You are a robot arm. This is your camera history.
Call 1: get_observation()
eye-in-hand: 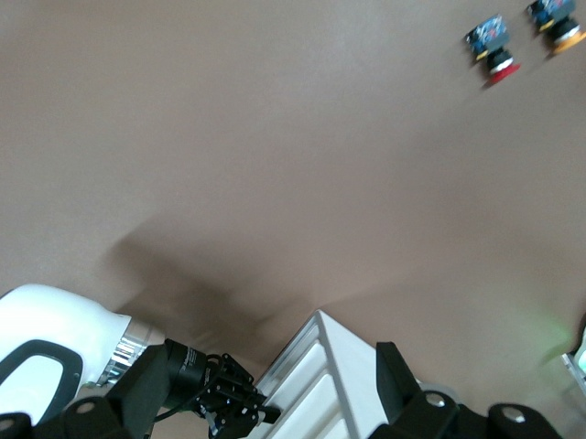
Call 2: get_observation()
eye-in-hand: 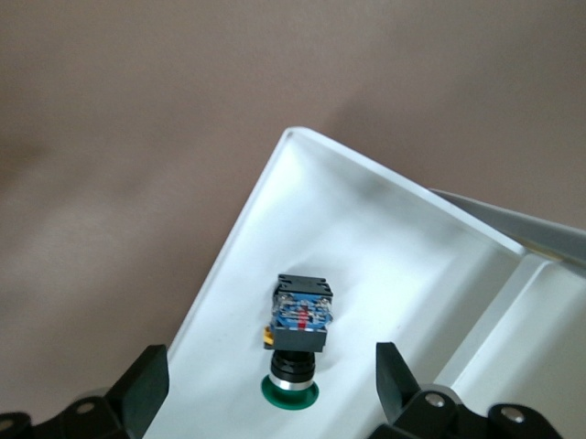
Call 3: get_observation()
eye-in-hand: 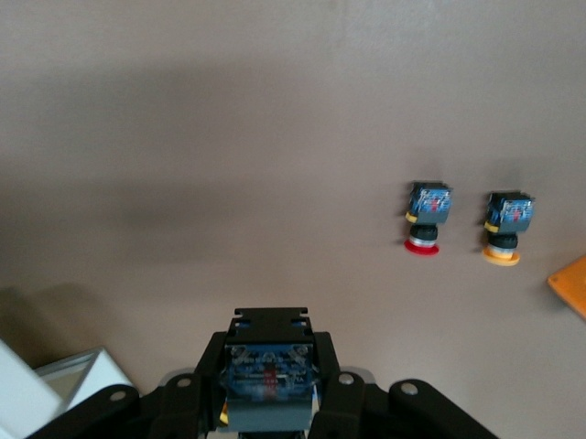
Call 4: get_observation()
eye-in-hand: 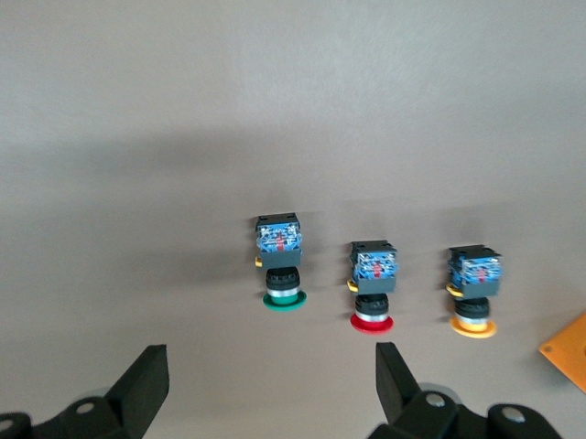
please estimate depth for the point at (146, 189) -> Approximately 11.3 inches.
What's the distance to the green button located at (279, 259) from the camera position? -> Approximately 11.1 inches.
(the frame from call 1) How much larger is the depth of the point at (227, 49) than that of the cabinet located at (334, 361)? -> Approximately 2.7 inches.
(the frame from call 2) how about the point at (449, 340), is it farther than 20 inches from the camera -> No.
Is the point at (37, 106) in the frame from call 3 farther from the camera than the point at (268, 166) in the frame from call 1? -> No.
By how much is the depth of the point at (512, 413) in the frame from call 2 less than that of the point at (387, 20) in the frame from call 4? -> 6.4 inches.
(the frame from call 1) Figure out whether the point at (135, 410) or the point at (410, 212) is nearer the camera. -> The point at (135, 410).
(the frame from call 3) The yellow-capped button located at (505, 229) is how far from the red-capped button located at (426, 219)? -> Approximately 3.6 inches.
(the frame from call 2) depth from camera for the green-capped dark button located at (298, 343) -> Approximately 8.6 inches.
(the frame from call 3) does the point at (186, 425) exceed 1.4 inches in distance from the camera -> Yes.
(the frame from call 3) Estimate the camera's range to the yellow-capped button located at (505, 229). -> Approximately 14.8 inches.
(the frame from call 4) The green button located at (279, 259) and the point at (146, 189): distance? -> Approximately 4.8 inches.
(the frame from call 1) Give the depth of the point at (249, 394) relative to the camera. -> Approximately 16.1 inches.
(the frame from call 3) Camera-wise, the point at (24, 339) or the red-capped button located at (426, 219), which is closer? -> The red-capped button located at (426, 219).
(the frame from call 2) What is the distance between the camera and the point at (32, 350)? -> Approximately 12.7 inches.
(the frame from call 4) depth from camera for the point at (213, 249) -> Approximately 12.1 inches.
